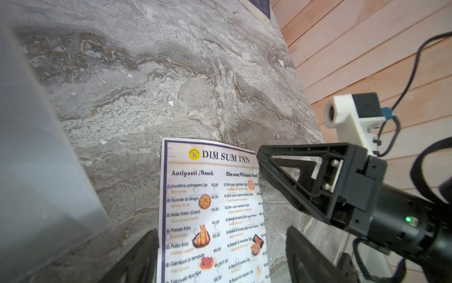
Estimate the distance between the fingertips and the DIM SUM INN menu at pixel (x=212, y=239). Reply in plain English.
My estimate: 82 mm.
